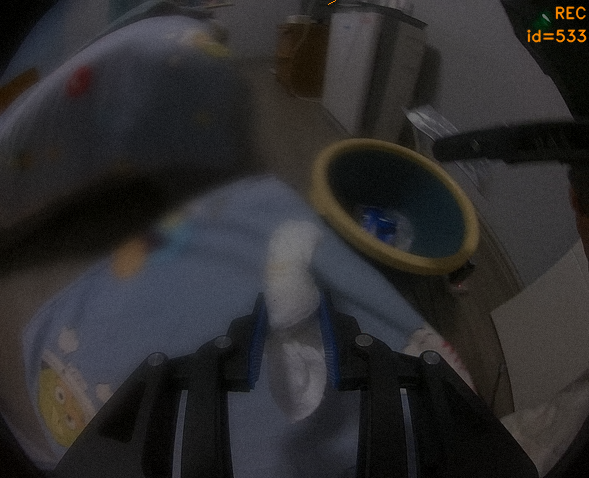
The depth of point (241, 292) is 22 centimetres.
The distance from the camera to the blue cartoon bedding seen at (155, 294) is 21 centimetres.
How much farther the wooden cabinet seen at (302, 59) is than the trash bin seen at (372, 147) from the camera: 62 centimetres.
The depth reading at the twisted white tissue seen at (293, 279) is 11 centimetres.
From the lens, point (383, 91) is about 64 centimetres away.
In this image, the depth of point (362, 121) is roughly 74 centimetres.
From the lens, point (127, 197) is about 61 centimetres away.
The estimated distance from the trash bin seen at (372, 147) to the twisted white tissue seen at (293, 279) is 33 centimetres.
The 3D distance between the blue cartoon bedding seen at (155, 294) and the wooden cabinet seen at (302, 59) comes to 136 centimetres.
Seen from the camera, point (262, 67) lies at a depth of 181 centimetres.
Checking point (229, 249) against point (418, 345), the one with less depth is point (418, 345).
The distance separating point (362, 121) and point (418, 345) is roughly 80 centimetres.
